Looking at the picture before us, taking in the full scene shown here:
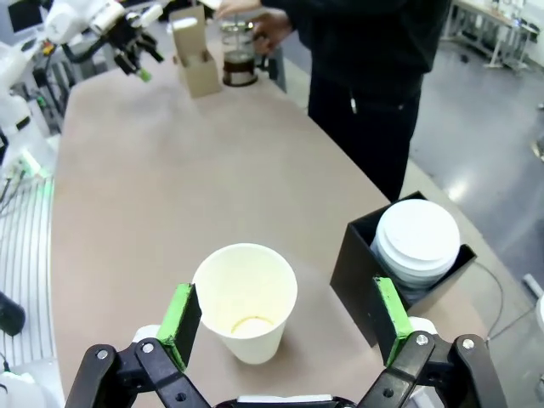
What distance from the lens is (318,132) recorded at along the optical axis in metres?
0.656

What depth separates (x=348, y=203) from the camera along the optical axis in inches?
20.60

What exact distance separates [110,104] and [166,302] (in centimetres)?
64.7

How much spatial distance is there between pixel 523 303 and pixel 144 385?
1860 mm

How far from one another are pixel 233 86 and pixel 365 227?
627 millimetres

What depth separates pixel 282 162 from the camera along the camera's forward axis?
591 millimetres

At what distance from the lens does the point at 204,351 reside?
367 millimetres

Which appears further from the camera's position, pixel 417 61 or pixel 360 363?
pixel 417 61

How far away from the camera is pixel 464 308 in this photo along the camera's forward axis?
1.268 feet

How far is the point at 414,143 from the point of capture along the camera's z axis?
2.102 metres

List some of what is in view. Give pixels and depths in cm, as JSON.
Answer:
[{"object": "drink", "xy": [239, 76], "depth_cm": 78.3}]

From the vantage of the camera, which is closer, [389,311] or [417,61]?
[389,311]

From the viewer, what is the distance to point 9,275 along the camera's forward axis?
0.574 meters

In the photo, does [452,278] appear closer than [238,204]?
Yes

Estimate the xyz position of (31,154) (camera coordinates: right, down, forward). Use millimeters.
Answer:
(-755, -178, 753)

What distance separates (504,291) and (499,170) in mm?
1101

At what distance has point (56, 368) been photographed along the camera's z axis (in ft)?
1.489

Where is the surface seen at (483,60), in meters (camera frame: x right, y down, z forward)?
(3.227, -2.294, 3.551)
